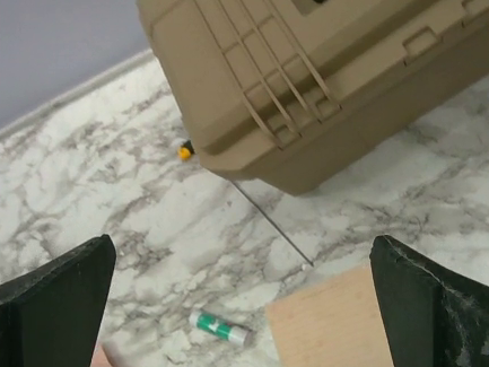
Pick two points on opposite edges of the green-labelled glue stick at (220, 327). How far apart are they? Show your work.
Actual size: about 8.3 cm
Edge pixels: (189, 315), (250, 340)
Apparent size = sqrt((250 - 189)^2 + (340 - 315)^2) = 66 px
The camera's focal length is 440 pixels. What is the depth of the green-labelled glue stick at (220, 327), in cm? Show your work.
Depth = focal length * actual size / apparent size = 440 * 8.3 / 66 = 55.3 cm
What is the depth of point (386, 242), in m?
0.14
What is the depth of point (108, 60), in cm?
75.2
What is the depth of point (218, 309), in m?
0.55
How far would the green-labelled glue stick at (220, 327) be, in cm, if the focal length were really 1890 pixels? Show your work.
Depth = focal length * actual size / apparent size = 1890 * 8.3 / 66 = 237.7 cm
